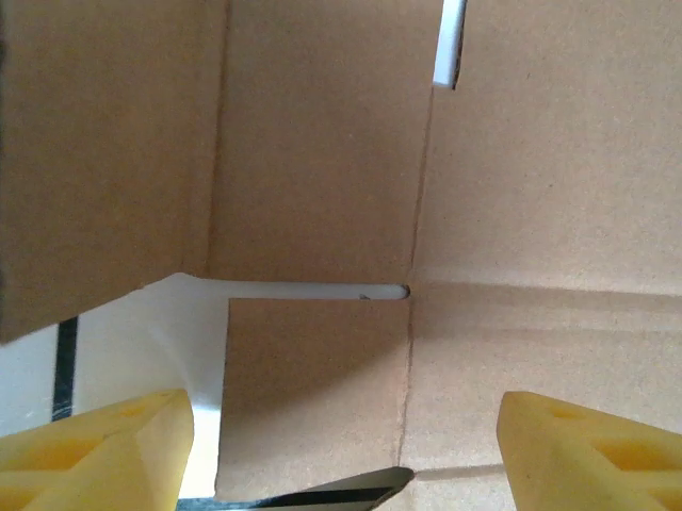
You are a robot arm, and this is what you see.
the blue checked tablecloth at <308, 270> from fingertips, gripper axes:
Not found.
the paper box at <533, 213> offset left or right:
Right: 2.1 in.
